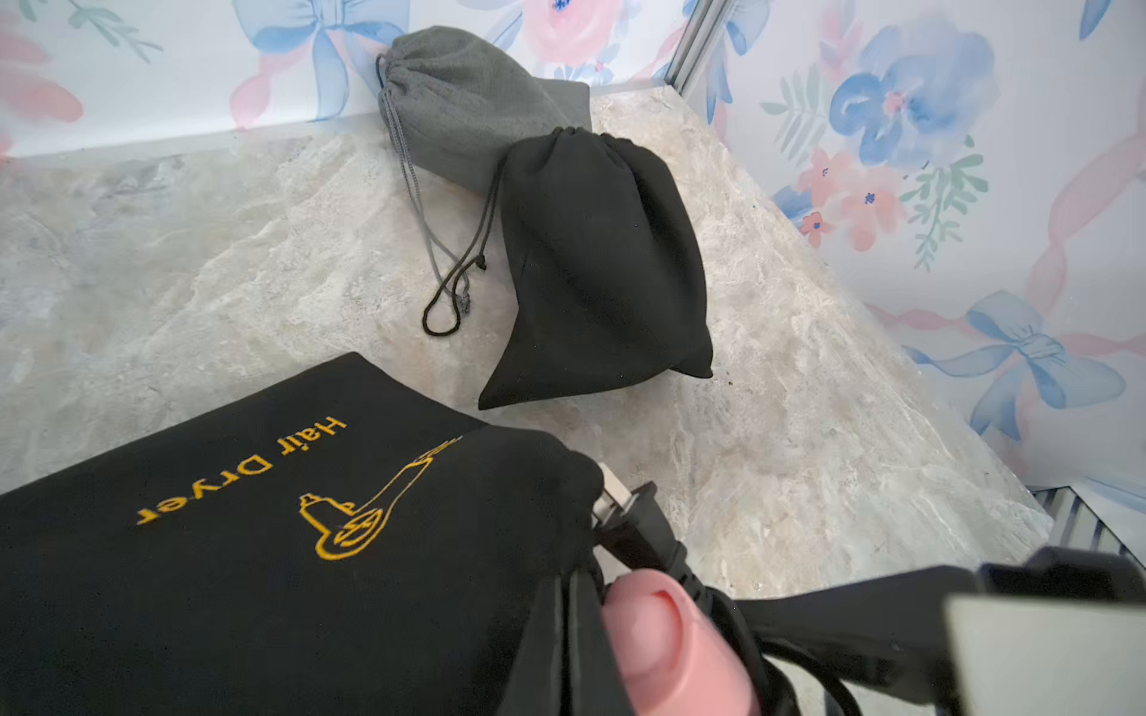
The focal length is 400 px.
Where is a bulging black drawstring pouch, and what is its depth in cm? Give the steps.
Location: (606, 269)
Endpoints: (562, 129), (598, 391)
Size in the image = sqrt((598 - 562)^2 + (391 - 129)^2) = 264 px
Real size ≈ 17.5 cm
Depth = focal length * real size / size in the image = 400 * 17.5 / 264 = 26.5 cm
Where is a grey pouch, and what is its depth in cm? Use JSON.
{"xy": [463, 102], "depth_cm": 34.1}
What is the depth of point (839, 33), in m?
0.484
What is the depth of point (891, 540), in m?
0.372
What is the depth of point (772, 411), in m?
0.395
